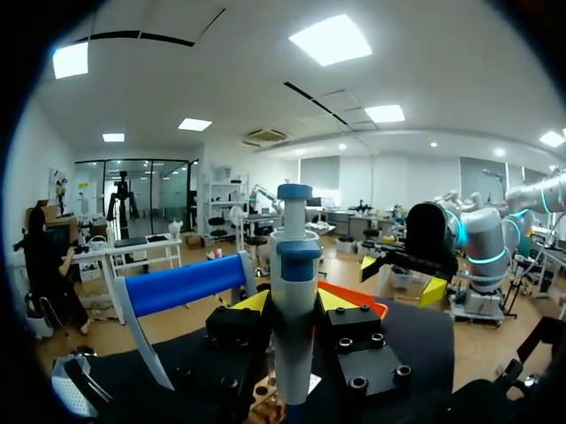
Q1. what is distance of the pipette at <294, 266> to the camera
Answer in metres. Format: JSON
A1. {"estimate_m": 0.08}

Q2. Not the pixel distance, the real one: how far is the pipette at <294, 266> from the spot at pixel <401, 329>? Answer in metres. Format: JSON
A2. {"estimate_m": 0.61}

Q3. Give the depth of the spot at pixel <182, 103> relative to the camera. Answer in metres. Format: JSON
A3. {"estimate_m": 2.11}

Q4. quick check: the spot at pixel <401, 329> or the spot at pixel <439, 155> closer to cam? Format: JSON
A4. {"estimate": "spot at pixel <401, 329>"}

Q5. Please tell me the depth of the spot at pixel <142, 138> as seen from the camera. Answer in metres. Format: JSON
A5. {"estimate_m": 3.08}

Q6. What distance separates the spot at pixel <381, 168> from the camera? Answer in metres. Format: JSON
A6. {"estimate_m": 4.77}

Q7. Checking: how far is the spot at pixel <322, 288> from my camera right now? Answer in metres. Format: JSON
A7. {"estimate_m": 0.66}

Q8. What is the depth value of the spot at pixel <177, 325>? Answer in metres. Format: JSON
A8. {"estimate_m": 1.32}

